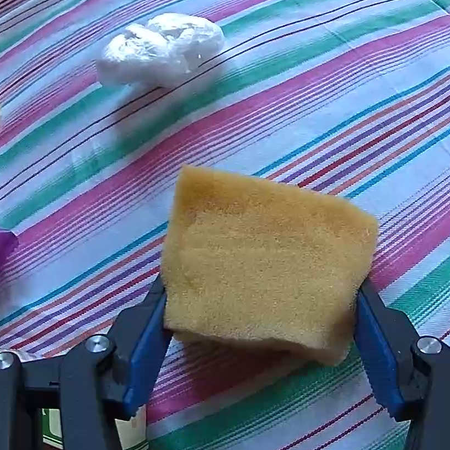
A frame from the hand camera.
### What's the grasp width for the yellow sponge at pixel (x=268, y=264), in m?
~0.065 metres

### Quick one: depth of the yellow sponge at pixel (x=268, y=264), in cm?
~10.3 centimetres

